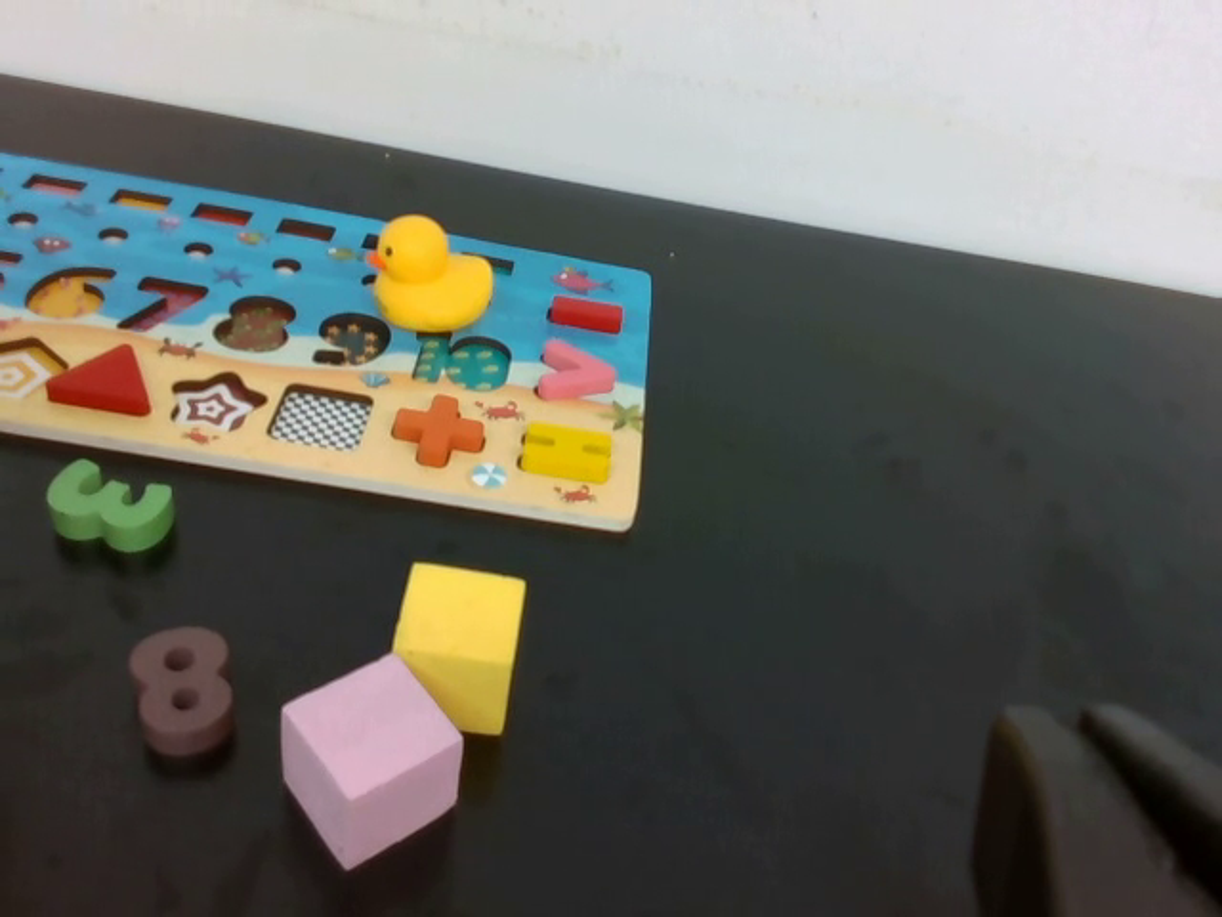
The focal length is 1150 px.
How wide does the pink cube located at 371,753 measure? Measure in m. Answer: 0.043 m.
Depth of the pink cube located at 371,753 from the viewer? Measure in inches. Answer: 11.1 in.
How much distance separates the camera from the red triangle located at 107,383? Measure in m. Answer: 0.397 m.
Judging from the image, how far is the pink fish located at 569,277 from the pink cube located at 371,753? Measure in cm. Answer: 28.2 cm.
